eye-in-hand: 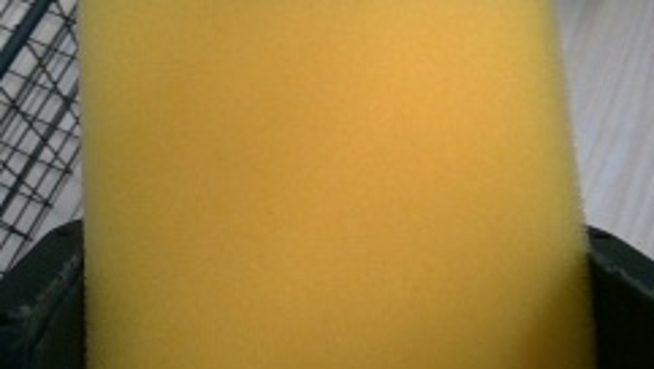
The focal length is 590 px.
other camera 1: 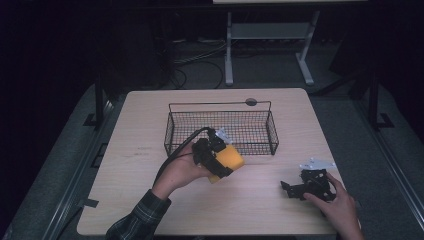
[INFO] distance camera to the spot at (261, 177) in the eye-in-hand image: 7.8 centimeters
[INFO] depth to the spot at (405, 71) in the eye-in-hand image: 8.3 centimeters
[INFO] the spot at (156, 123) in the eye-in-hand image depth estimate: 7.8 centimeters
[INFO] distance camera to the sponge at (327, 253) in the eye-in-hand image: 7.8 centimeters
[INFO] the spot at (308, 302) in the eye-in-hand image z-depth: 7.6 centimeters
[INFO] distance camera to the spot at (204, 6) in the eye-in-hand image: 8.2 centimeters
